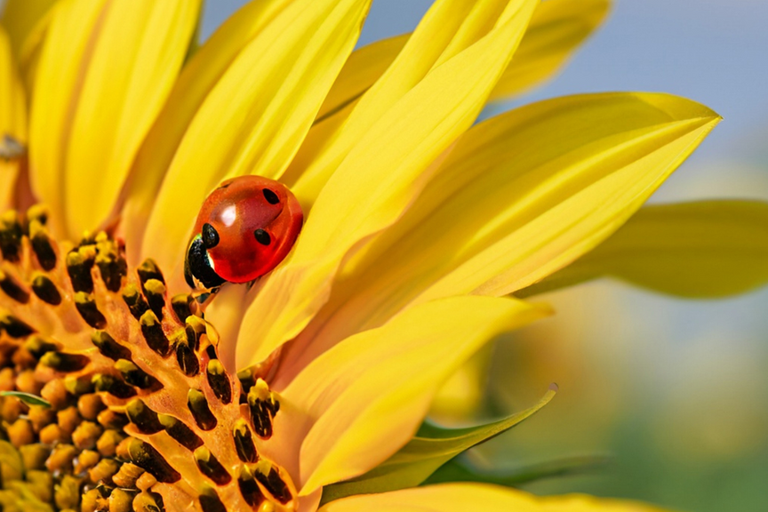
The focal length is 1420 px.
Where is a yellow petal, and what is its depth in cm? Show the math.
Position in the image: (516, 204)
Opposite edges: (306, 336), (692, 101)
Size in pixels = sqrt((692 - 306)**2 + (336 - 101)**2) = 452 px
True size ~ 2.4 cm
Distance from the camera = focal length * true size / size in pixels = 1420 * 2.4 / 452 = 7.5 cm
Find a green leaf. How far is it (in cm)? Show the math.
Position in the image: (425, 455)
Opposite edges: (321, 502), (556, 391)
Size in pixels = sqrt((556 - 321)**2 + (502 - 391)**2) = 260 px
True size ~ 1.3 cm
Distance from the camera = focal length * true size / size in pixels = 1420 * 1.3 / 260 = 7.1 cm
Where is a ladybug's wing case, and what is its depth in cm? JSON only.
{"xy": [249, 227], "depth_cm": 7.5}
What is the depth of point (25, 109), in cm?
9.6
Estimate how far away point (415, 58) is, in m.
0.076
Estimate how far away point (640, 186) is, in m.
0.070
